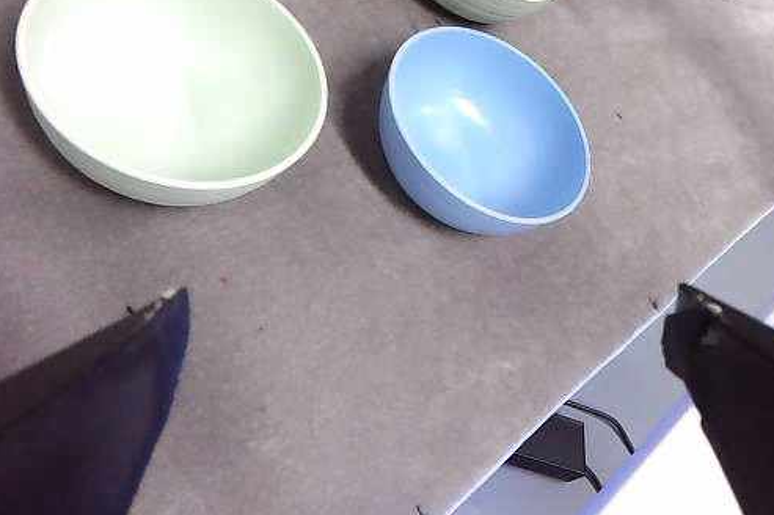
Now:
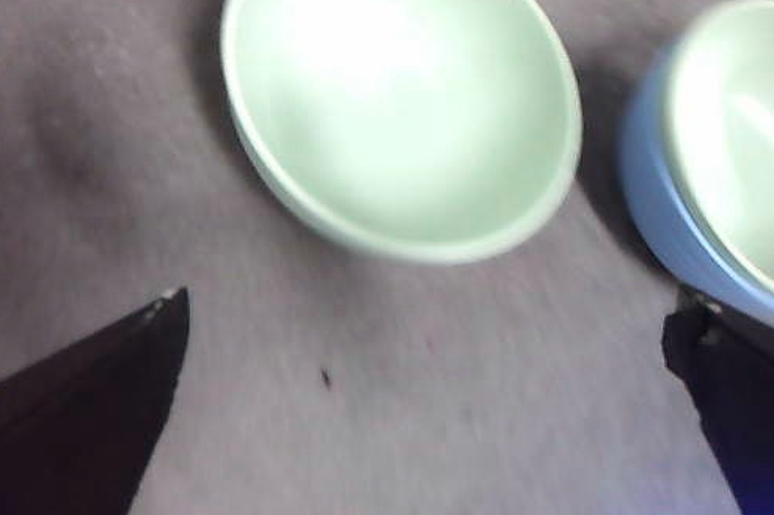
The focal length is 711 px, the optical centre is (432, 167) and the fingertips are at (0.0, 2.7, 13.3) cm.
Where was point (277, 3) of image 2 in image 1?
[62, 23]
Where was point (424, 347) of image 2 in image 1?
[219, 284]
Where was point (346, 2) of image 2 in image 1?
[126, 25]
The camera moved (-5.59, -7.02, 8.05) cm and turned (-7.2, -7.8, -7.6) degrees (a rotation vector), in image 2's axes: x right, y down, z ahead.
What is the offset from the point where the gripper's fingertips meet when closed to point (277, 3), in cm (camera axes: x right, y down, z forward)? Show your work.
In image 1: (62, 23)
Lens distortion: small
Corrected for the turn = (62, 23) rotated by (7.2, 7.8, 7.6) degrees = (193, -103)
Shift in y = -103 - 3 = -106 px
Pixels from centre = -103 - 167 = -270 px
Depth = (focal length * move down - pixels from centre * move ahead) / shift = (711 * (-7.02) - (-270) * 8.05) / (-106) = (-4991.22 - (-2173.5)) / (-106) = -2817.72 / (-106) = 26.6 cm
Right of the camera = (x - centre x) * depth / focal length = (277 - 432) * 26.6 / 711 = -5.8 cm
Down from the camera = (y - centre y) * depth / focal length = (3 - 167) * 26.6 / 711 = -6.1 cm
From the fingertips = (right, down, depth) - fingertips = (-5.8, -6.1, 26.6) - (0.0, 2.7, 13.3) = (-5.8, -8.8, 13.3) cm
Would the fingertips close on that exact spot? no
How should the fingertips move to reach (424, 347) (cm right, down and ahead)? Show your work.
In image 1: (219, 284)
Lens distortion: small
Corrected for the turn = (219, 284) rotated by (7.2, 7.8, 7.6) degrees = (315, 170)
Shift in y = 170 - 347 = -177 px
Pixels from centre = 170 - 167 = 3 px
Depth = (focal length * move down - pixels from centre * move ahead) / shift = (711 * (-7.02) - 3 * 8.05) / (-177) = (-4991.22 - 24.15) / (-177) = -5015.37 / (-177) = 28.3 cm
Right of the camera = (x - centre x) * depth / focal length = (424 - 432) * 28.3 / 711 = -0.3 cm
Down from the camera = (y - centre y) * depth / focal length = (347 - 167) * 28.3 / 711 = 7.2 cm
From the fingertips = (right, down, depth) - fingertips = (-0.3, 7.2, 28.3) - (0.0, 2.7, 13.3) = (-0.3, 4.5, 15.0) cm
Would the fingertips close on that exact spot? no
